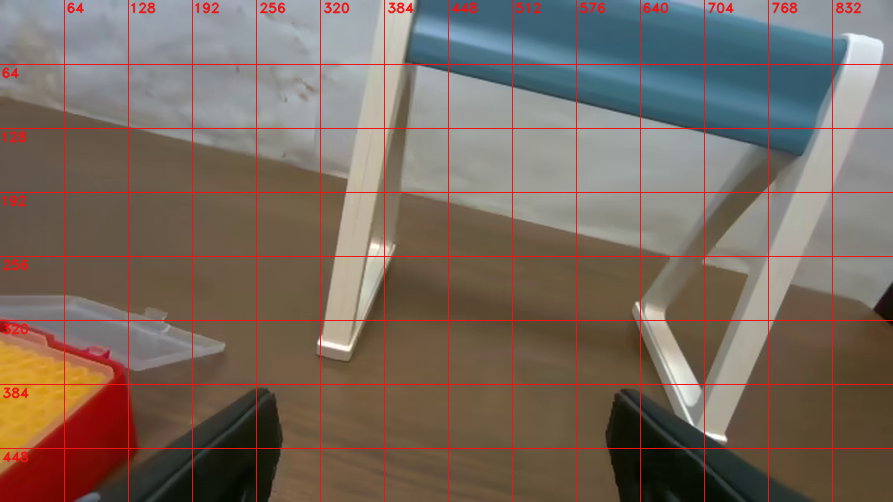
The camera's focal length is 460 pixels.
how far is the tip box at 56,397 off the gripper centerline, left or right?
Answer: Estimate: 17.9 cm left.
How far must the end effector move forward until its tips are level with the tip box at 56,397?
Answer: 7.8 cm.
